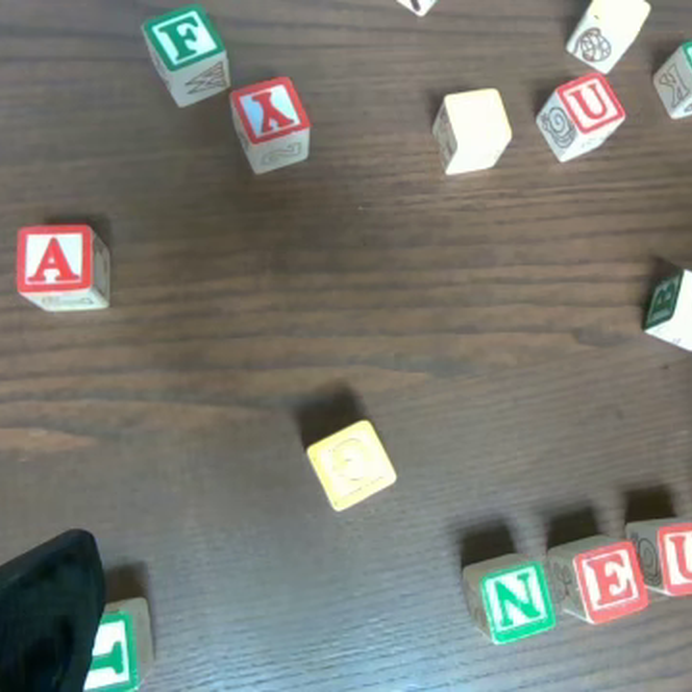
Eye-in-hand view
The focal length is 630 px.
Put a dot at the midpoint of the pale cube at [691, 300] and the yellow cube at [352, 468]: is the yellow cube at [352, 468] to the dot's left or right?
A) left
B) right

A) left

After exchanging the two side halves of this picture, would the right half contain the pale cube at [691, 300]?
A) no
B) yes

A) no

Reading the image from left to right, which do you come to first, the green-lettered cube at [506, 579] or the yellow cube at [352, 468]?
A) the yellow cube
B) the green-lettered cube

A) the yellow cube

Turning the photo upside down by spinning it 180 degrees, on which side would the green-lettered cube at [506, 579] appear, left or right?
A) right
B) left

B) left

